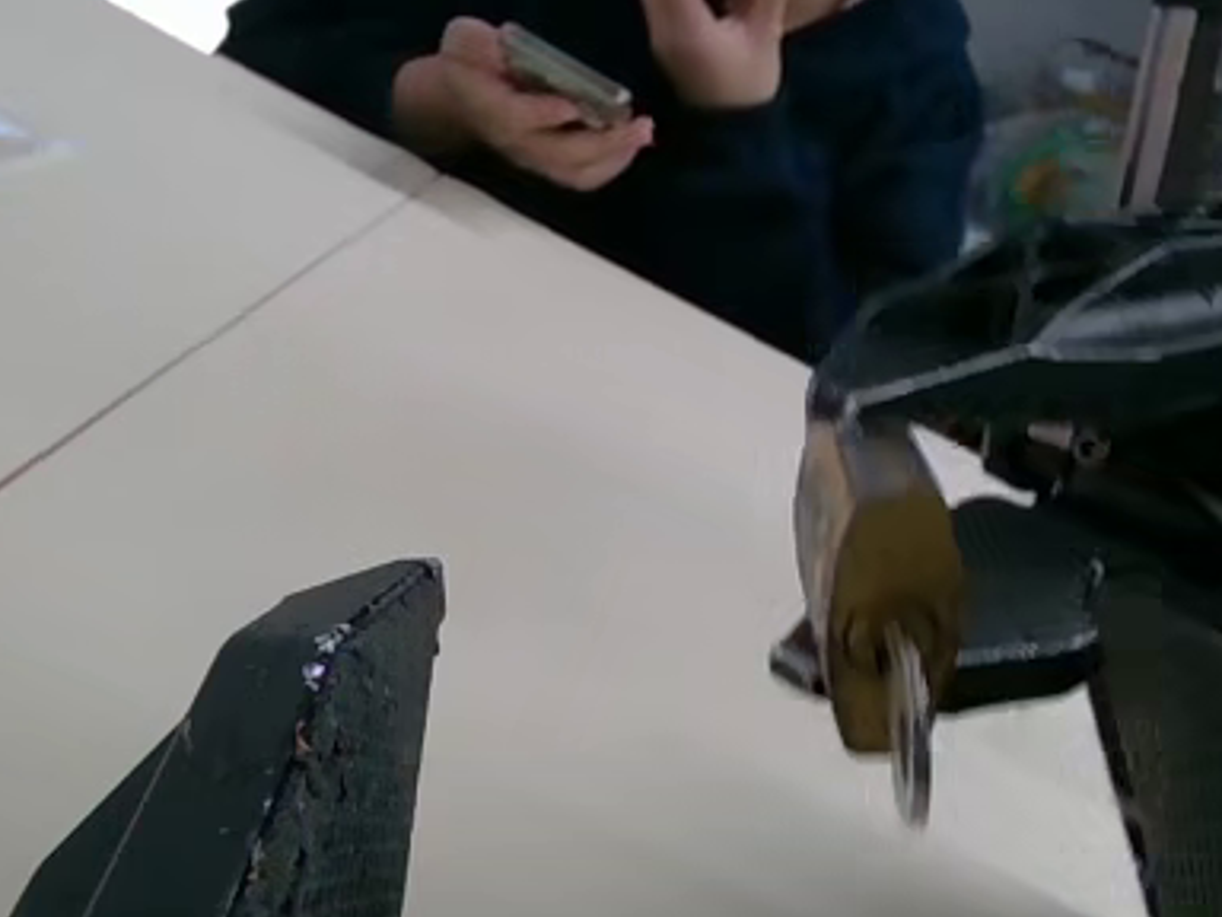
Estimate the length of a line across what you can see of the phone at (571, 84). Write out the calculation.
Real size ≈ 7.5 cm
Endpoints: (504, 45), (627, 118)
Apparent size = sqrt((627 - 504)^2 + (118 - 45)^2) = 143 px
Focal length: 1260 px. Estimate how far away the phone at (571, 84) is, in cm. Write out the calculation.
Depth = focal length * real size / apparent size = 1260 * 7.5 / 143 = 66.1 cm
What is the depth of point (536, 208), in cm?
75.9
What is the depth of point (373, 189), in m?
0.63
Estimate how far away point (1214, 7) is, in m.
0.17
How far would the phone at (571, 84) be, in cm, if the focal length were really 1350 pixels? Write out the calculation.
Depth = focal length * real size / apparent size = 1350 * 7.5 / 143 = 70.8 cm
